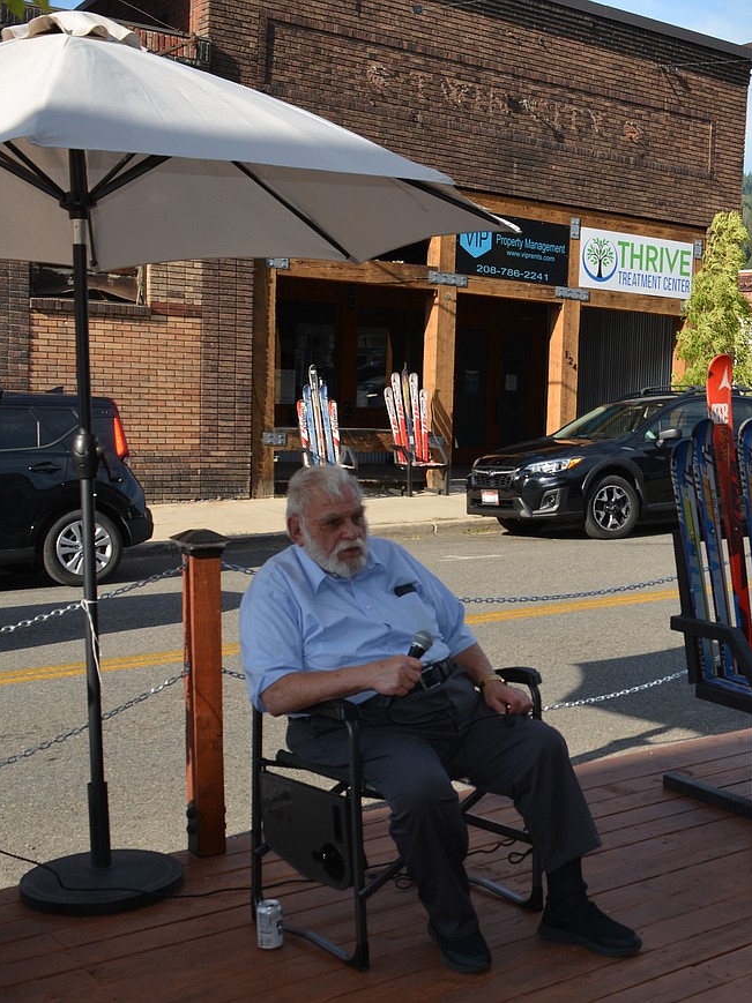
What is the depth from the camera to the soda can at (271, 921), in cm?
406.2
